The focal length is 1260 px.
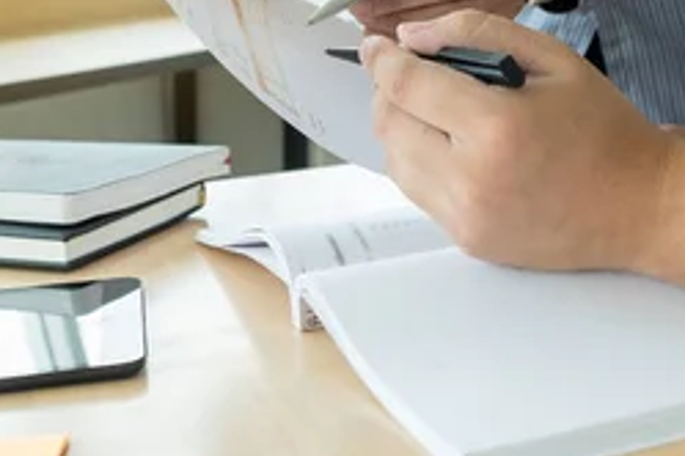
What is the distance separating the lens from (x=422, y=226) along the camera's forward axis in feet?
2.66

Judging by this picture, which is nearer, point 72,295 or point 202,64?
point 72,295

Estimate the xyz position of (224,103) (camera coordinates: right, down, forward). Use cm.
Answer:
(-22, -24, 239)

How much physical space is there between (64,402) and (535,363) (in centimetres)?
22

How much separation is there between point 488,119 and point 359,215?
0.75 feet

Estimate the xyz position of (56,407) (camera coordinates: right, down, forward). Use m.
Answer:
(-0.13, 0.08, 0.59)

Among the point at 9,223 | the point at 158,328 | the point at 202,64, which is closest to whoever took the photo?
the point at 158,328

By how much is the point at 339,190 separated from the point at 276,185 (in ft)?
0.21

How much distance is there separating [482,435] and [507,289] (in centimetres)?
16

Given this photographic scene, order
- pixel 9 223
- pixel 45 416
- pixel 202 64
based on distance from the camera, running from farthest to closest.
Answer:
pixel 202 64 → pixel 9 223 → pixel 45 416

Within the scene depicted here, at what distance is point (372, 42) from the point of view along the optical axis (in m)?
0.70

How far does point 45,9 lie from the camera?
7.28 ft

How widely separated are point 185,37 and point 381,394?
1629mm

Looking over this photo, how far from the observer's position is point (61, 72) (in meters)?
1.71

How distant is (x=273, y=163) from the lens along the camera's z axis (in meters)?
2.53

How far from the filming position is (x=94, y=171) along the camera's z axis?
879 mm

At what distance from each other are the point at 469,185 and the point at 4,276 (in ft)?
1.04

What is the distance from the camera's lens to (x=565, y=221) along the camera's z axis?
639 millimetres

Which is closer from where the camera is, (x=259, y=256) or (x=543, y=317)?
(x=543, y=317)

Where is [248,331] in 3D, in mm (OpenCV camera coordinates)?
(-49, 55, 681)

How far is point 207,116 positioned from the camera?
93.8 inches

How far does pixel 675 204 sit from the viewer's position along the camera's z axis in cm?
63

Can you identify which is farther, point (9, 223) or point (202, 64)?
point (202, 64)
